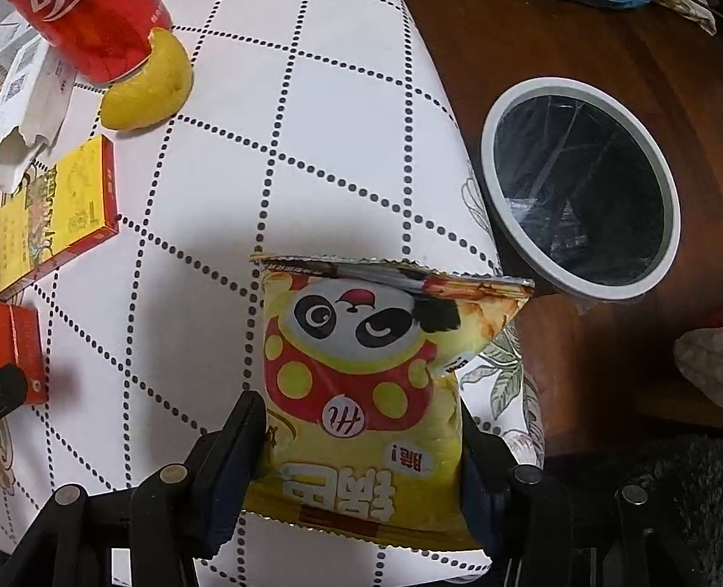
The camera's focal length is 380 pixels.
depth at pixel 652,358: 54.2 centimeters
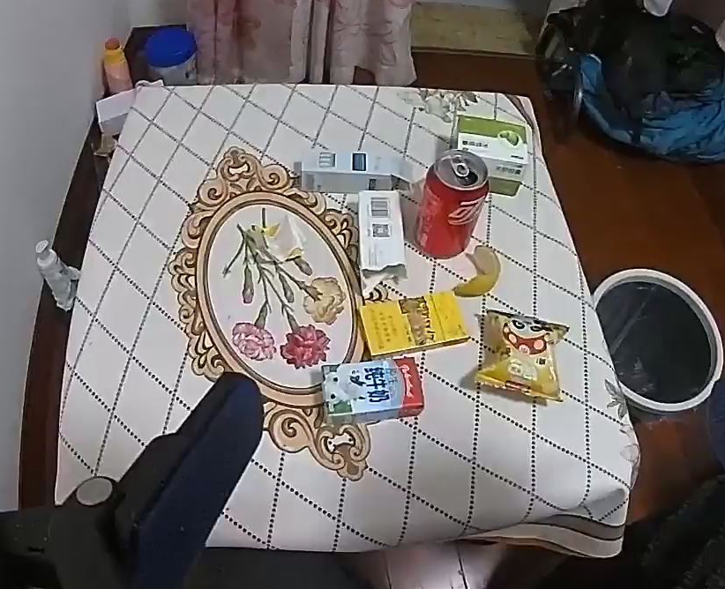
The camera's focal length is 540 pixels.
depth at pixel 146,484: 8.5 centimeters
